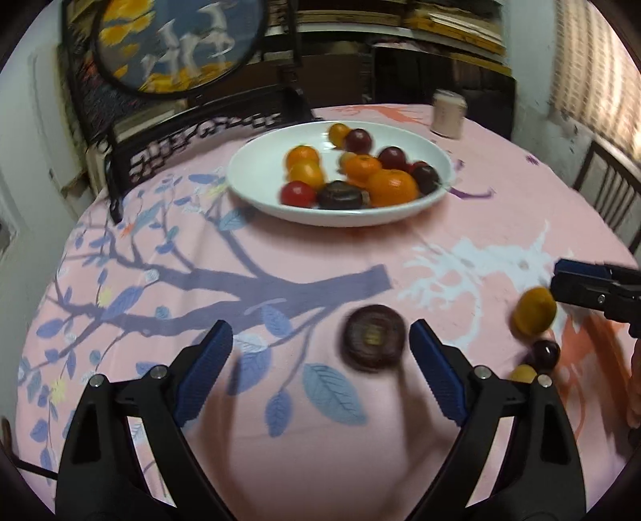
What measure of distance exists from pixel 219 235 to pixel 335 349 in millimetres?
147

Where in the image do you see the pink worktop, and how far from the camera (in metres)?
(280,449), 0.099 metres

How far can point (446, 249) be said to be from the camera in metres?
0.192

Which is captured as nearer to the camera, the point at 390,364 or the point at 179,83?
the point at 390,364

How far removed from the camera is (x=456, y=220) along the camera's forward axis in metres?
0.219

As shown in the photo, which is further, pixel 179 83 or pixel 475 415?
pixel 179 83

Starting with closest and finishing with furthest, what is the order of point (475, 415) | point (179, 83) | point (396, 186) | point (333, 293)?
point (475, 415) → point (333, 293) → point (396, 186) → point (179, 83)

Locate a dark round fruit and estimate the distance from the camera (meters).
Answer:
[374, 341], 0.126 meters

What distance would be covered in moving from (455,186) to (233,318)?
0.281 metres

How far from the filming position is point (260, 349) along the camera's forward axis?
0.141 metres

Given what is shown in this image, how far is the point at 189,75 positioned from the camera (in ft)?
0.883

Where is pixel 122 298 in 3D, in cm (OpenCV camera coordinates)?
(-18.4, 4.1, 17.2)

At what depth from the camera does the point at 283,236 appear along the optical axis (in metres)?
0.212

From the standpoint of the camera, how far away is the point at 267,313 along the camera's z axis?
0.524 feet

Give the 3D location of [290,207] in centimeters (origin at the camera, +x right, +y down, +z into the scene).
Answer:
(-2.2, -3.5, 17.8)

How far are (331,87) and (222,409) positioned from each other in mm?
1197

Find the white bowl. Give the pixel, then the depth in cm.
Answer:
(256, 168), 28.1 cm

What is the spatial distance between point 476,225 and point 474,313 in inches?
4.23

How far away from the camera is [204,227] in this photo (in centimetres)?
22.6

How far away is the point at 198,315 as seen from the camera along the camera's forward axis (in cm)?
15.9
